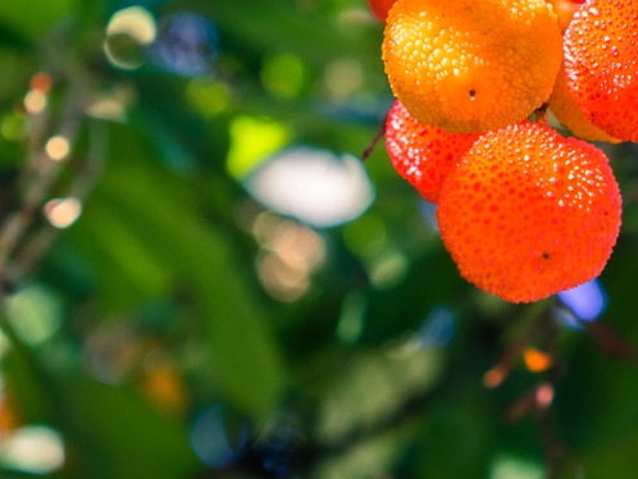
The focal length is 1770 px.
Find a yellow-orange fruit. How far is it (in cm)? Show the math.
Position in the image: (529, 213)
Edges: (441, 233), (619, 191)
Apparent size = √((619 − 441)² + (233 − 191)²) = 183 px
True size ≈ 1.9 cm
Depth = focal length × true size ÷ apparent size = 1770 × 1.9 ÷ 183 = 18.4 cm
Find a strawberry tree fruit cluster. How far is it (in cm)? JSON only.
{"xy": [533, 69], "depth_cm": 18.2}
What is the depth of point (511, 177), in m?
0.179
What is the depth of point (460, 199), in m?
0.180
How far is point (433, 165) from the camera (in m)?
0.194
